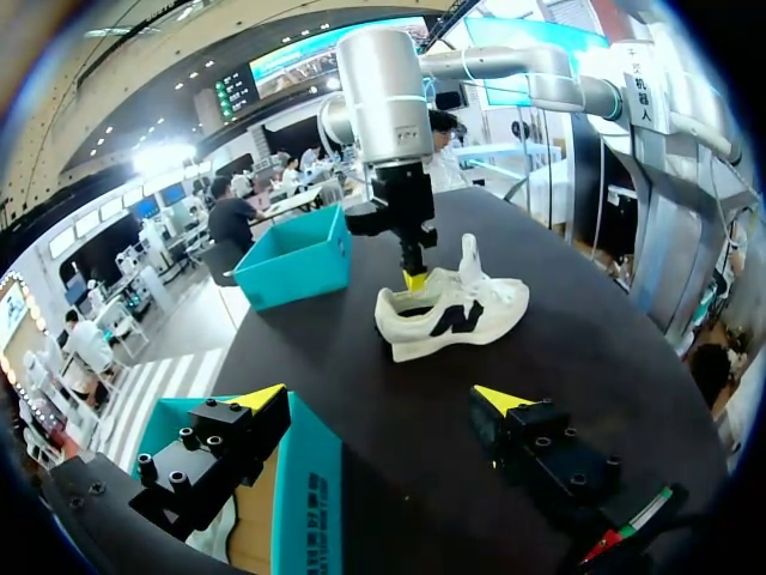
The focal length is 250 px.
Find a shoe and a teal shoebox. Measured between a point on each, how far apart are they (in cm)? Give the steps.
Shoe: pixel (463, 306), depth: about 38.8 cm
Teal shoebox: pixel (299, 260), depth: about 60.7 cm
Gap in the image plane: about 34.9 cm
Depth gap = 60.7 - 38.8 = 21.9 cm
Straight-line distance = sqrt(gap in the image plane^2 + depth gap^2) = sqrt(34.9^2 + 21.9^2) = 41.2 cm
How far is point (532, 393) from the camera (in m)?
0.308
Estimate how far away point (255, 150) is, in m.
5.800
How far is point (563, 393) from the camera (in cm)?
28.6
